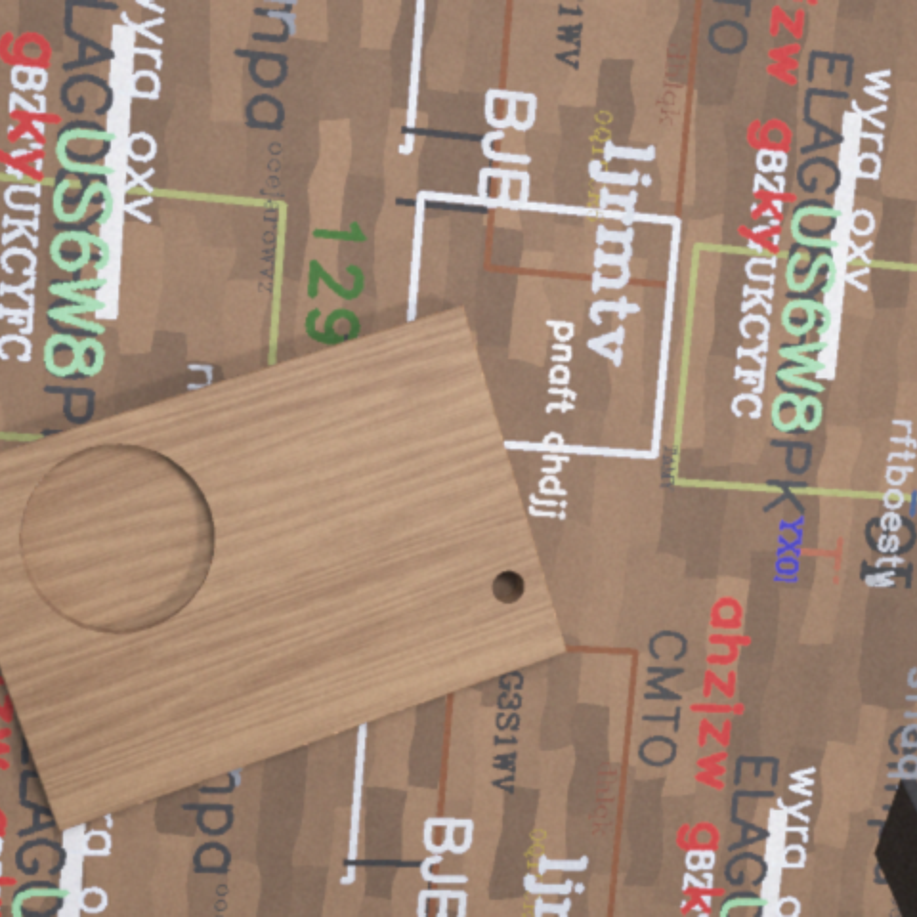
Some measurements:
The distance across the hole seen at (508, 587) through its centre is 0.3 inches.
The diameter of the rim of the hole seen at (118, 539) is 1.9 inches.
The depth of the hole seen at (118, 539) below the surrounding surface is 0.2 inches.
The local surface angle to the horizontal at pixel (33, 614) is 0 degrees.
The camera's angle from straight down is 13 degrees.
